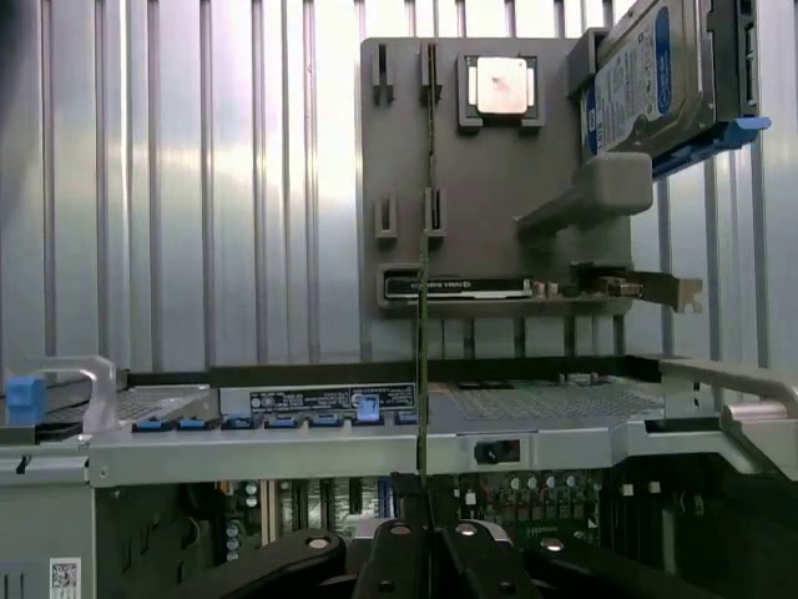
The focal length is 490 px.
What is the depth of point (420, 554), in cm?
9.7
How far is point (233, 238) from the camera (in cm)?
37.5
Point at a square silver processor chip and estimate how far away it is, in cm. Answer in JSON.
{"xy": [503, 81], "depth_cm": 36.5}
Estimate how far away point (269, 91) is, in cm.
37.9
